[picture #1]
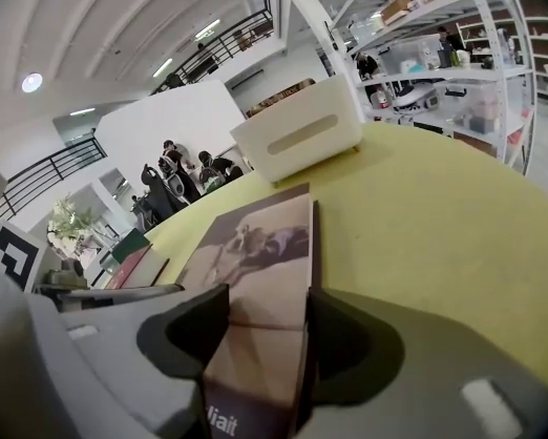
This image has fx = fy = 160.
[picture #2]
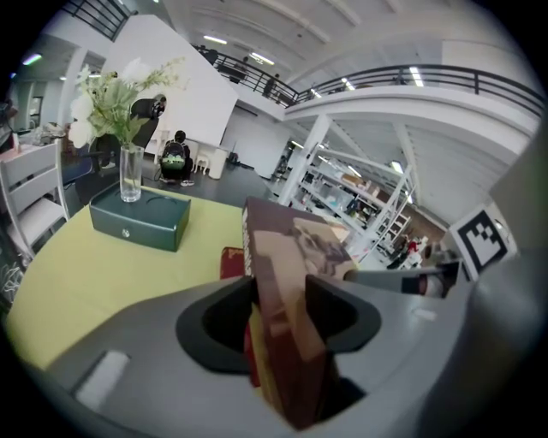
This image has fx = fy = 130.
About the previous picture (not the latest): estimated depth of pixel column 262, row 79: 4.06 metres.
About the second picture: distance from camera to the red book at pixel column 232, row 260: 0.27 metres.
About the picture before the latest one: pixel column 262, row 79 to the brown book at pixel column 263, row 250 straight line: 6.02 metres.
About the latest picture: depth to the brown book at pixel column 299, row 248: 0.13 metres.
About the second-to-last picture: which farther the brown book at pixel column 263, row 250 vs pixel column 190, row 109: Pixel column 190, row 109.
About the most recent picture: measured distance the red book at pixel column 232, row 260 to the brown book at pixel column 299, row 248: 0.20 metres.
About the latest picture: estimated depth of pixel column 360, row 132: 2.63 metres.
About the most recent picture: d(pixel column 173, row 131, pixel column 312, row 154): 3.18 metres.
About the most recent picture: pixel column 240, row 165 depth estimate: 5.41 metres.
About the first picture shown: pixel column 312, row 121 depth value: 0.21 metres.
